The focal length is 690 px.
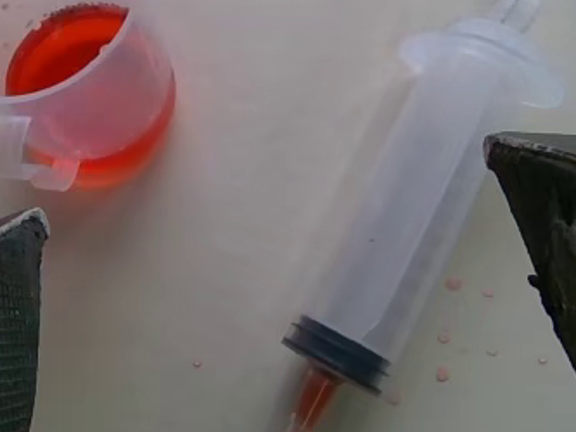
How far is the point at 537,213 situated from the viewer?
9.2 centimetres

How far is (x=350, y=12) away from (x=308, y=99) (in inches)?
1.60

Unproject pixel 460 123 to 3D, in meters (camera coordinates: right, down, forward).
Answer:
(0.061, -0.033, 0.248)

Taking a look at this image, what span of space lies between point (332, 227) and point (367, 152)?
0.031 metres

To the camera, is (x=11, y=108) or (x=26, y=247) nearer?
(x=26, y=247)

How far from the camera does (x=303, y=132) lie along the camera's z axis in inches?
10.20

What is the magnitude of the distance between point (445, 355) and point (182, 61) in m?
0.145

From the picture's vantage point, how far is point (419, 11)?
271 mm

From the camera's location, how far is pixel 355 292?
22.2 centimetres

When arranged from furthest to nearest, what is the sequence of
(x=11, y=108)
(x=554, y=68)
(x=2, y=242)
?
(x=554, y=68), (x=11, y=108), (x=2, y=242)

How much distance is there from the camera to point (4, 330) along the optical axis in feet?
0.264

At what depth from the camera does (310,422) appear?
237mm

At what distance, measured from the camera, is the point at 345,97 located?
26.2cm

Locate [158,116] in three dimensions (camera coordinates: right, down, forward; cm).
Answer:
(-4.8, -3.7, 24.7)

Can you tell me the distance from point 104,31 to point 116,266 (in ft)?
0.281

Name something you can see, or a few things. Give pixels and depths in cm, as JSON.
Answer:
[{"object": "little red liquid", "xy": [64, 54], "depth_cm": 23.6}]

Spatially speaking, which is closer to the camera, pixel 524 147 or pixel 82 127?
pixel 524 147

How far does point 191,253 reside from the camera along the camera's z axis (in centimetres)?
24.8
